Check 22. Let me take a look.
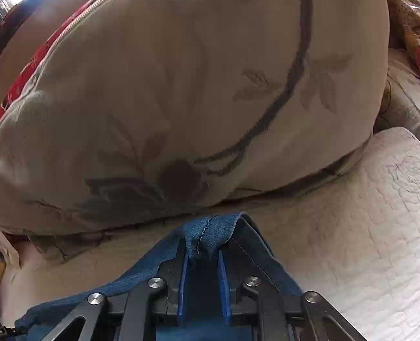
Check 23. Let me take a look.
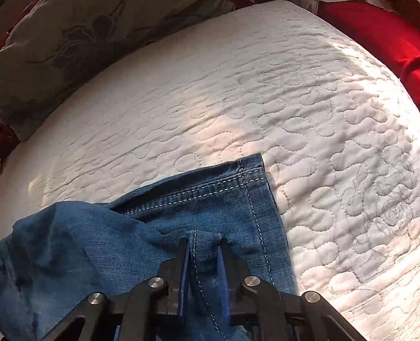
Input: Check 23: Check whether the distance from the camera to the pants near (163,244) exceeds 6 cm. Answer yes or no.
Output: yes
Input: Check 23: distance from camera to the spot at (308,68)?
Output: about 16.9 cm
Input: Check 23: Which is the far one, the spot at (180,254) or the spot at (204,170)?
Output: the spot at (204,170)
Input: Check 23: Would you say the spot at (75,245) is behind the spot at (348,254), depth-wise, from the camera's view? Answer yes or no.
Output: yes
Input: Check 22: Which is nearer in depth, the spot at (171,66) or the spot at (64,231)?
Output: the spot at (171,66)
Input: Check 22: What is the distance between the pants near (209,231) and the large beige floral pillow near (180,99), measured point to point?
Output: about 7.5 cm
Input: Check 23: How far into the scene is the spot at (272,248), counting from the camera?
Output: about 11.0 cm
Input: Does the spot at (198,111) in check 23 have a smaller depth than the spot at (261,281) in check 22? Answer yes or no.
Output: no
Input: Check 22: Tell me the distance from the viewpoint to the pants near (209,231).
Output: about 10.4 cm
